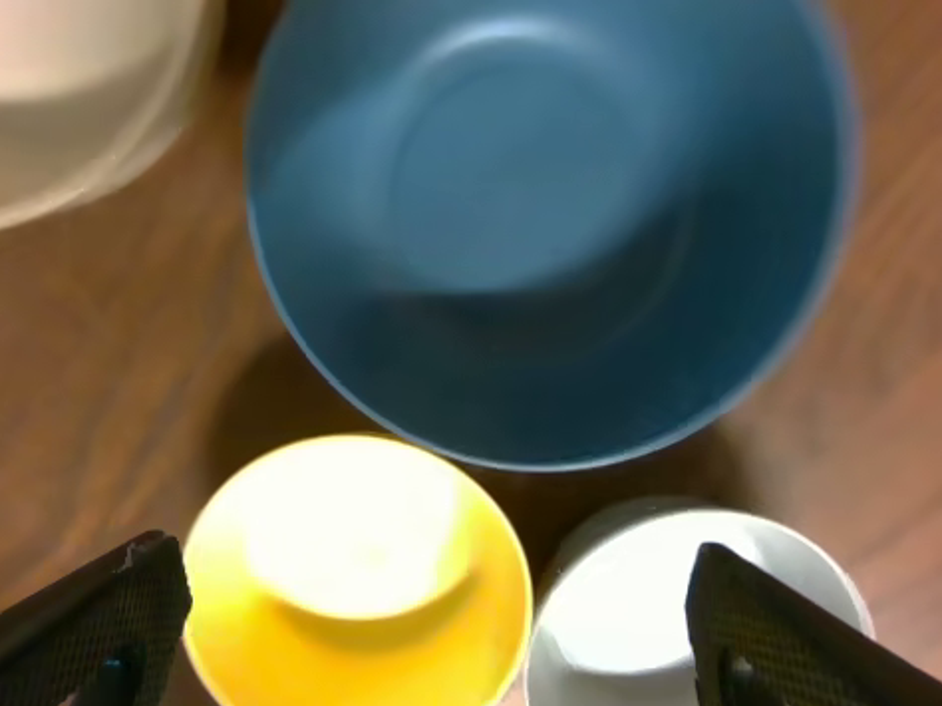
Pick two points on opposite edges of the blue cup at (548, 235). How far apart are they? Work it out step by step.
Physical span ≈ 16.4 cm
Opposite edges: (253, 235), (841, 235)
Apparent span = 841 − 253 = 588 px
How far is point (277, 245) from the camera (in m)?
0.188
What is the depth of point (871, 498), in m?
0.257
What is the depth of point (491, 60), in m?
0.231
